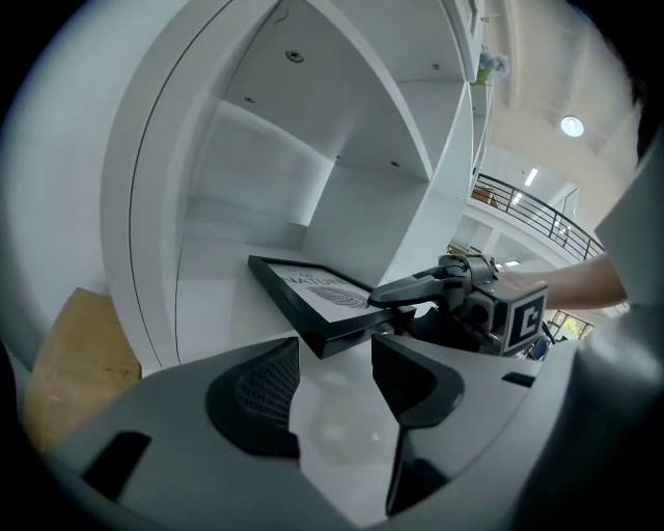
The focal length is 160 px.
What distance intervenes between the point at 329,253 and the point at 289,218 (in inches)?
5.17

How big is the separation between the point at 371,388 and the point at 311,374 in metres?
0.07

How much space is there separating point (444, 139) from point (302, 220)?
0.34m

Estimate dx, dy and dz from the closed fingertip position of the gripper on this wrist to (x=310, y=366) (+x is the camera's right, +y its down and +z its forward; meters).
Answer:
(-0.032, 0.054, 0.035)

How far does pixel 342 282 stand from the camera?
18.5cm

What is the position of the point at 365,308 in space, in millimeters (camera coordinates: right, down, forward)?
(28, 39, 132)

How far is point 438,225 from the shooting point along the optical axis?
0.78 metres

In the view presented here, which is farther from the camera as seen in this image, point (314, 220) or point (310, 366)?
point (314, 220)

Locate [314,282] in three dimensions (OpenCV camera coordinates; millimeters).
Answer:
(-20, 20, 159)

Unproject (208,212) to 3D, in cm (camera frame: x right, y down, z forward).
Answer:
(-22.6, -9.3, 23.0)

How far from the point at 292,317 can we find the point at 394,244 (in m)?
0.20

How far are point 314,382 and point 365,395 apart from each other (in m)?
0.06

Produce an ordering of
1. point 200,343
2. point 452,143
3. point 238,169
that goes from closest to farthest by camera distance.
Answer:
point 200,343
point 238,169
point 452,143

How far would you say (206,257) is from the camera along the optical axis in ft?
0.66

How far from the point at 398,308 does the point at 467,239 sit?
5323 millimetres

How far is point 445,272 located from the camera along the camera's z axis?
0.570 ft

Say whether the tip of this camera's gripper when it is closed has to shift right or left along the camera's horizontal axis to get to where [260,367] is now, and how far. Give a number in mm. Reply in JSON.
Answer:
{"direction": "left", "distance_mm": 39}

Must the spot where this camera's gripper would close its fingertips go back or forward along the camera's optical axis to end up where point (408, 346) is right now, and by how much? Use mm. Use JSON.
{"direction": "back", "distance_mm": 41}

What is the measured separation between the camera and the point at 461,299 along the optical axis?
0.14m

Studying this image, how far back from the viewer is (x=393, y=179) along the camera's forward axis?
9.41 inches

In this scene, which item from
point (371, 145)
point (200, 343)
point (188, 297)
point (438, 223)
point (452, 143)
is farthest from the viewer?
point (438, 223)

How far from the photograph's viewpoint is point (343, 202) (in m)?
0.31

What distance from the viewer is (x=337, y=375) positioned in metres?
0.15

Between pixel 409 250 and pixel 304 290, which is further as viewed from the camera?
pixel 409 250

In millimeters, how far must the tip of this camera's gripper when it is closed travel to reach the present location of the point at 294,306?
43

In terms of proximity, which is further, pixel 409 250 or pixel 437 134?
pixel 409 250

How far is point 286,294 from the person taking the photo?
124 millimetres
